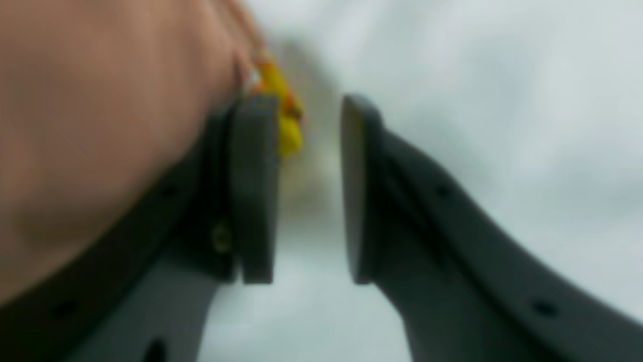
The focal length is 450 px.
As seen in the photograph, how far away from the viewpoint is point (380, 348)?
0.153 metres

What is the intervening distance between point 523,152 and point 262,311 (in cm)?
10.3

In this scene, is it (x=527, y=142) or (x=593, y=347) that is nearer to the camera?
(x=593, y=347)

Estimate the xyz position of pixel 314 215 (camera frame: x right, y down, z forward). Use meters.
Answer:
(-0.003, 0.011, 0.151)

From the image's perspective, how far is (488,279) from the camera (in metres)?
0.063

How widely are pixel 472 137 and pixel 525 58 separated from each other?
0.031 meters

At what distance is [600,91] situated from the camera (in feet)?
0.480

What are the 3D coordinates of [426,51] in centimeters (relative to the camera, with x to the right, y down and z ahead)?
(3.5, -4.3, 14.7)

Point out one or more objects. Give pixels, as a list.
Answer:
- small yellow tag (288, 104)

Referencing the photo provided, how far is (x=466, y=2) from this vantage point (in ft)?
0.476

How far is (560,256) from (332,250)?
0.075 m

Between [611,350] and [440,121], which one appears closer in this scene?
[611,350]

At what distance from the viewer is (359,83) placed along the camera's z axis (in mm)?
147

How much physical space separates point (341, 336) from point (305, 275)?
2.3 cm

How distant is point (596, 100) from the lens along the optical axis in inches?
5.78

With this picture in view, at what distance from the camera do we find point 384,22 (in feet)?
0.480

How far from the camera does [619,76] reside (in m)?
0.145
